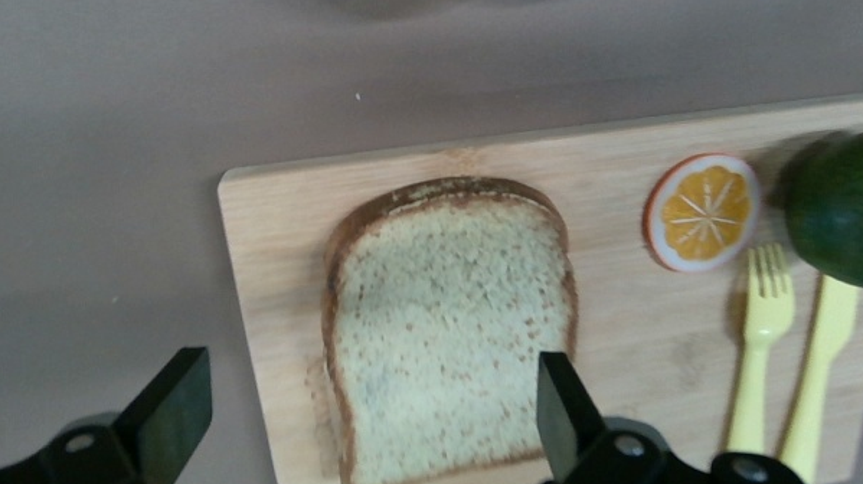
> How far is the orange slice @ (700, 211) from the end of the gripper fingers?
Approximately 17.0 cm.
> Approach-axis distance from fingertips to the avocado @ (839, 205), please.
6.0 cm or so.
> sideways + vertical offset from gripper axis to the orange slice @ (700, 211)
You'd move 14.2 cm right and 2.7 cm up.
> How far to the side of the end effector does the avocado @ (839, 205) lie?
I'd say 18.1 cm right.
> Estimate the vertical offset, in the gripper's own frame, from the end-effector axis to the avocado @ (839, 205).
Estimate: 3.6 cm up.
